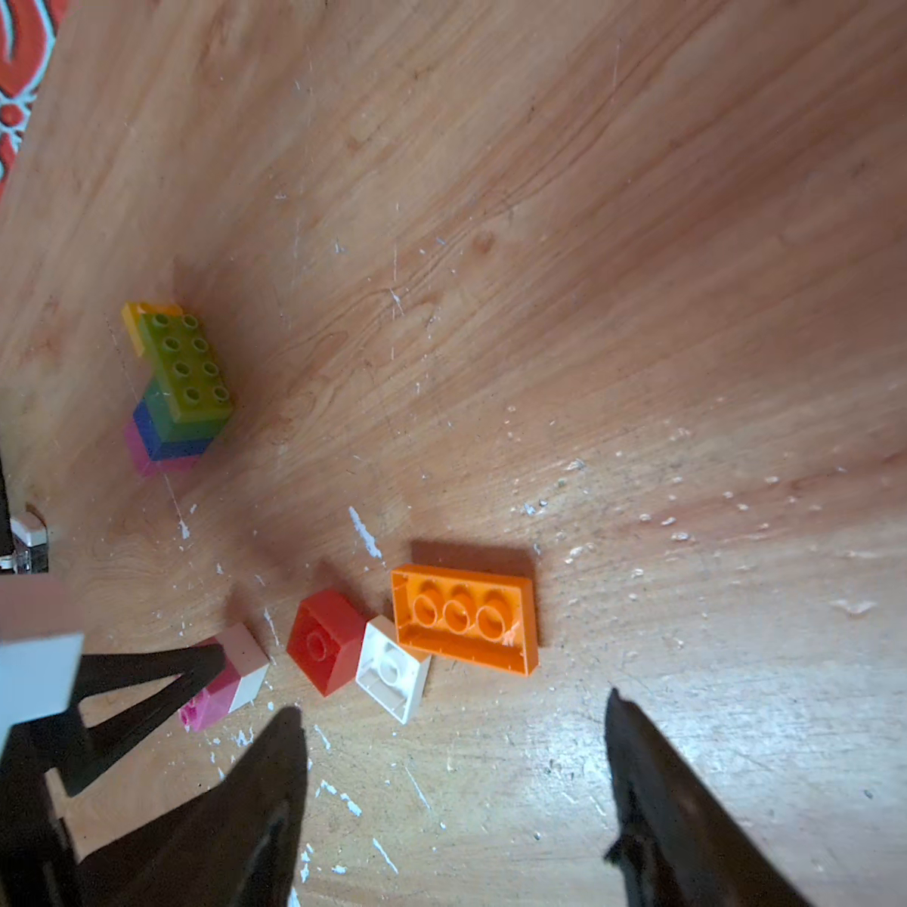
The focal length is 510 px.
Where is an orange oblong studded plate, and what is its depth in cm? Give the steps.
Location: (464, 615)
Edges: (459, 659), (470, 571)
Span in the image = sqrt((470 - 459)**2 + (659 - 571)**2) = 89 px
Real span ~ 3.5 cm
Depth = focal length * real span / span in the image = 510 * 3.5 / 89 = 20.1 cm
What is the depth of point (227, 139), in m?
0.278
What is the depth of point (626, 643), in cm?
17.7
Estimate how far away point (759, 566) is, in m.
0.151
